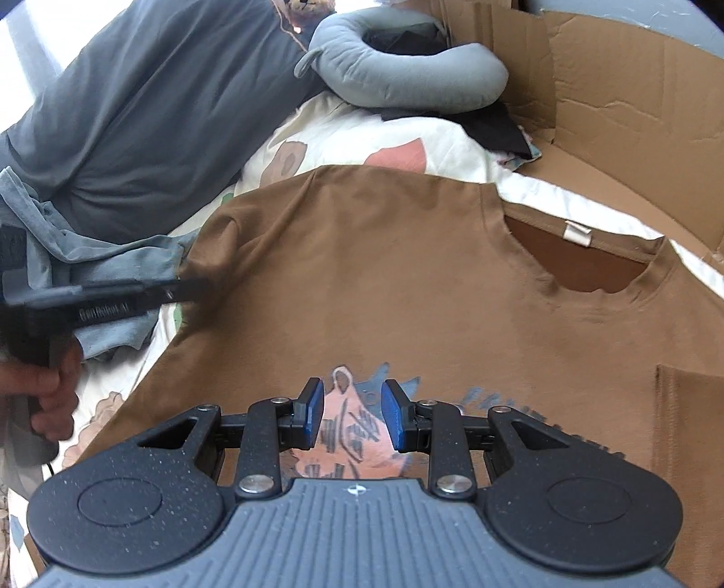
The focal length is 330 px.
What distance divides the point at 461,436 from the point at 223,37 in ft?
1.848

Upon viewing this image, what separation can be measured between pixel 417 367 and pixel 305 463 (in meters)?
0.096

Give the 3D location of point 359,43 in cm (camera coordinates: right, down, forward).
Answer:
(0.0, -35.5, 36.4)

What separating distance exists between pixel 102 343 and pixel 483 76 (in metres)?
0.548

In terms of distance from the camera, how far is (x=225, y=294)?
29.1 centimetres

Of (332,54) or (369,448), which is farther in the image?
(332,54)

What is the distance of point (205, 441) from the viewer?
67 millimetres

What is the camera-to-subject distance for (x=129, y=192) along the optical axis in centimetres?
41.2

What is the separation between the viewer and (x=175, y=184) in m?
0.444

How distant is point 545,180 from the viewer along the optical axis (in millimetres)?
367

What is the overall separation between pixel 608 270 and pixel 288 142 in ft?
1.381

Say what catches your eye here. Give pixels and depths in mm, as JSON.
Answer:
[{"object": "brown T-shirt", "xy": [385, 271], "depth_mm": 273}, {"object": "grey neck pillow", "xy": [407, 76], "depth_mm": 339}, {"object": "dark grey cushion", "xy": [158, 113], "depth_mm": 384}]

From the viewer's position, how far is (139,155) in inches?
15.73

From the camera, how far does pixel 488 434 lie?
0.264ft

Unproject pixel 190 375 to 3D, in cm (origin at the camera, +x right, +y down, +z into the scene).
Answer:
(-13.9, 6.1, 24.8)

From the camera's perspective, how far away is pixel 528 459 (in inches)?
2.27

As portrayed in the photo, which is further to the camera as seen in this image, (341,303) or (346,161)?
(346,161)

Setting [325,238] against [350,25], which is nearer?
[325,238]
